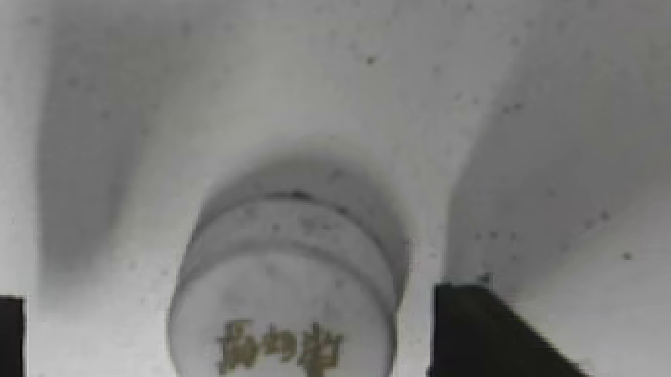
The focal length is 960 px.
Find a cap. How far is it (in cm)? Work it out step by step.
Location: (284, 319)
Edges: (171, 316), (396, 316)
Span in pixels = 396 - 171 = 225 px
Real span ≈ 2.7 cm
Distance = focal length · real span / span in pixels = 960 · 2.7 / 225 = 11.5 cm
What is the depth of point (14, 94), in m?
0.118
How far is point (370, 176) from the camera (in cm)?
11.5
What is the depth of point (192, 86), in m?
0.114
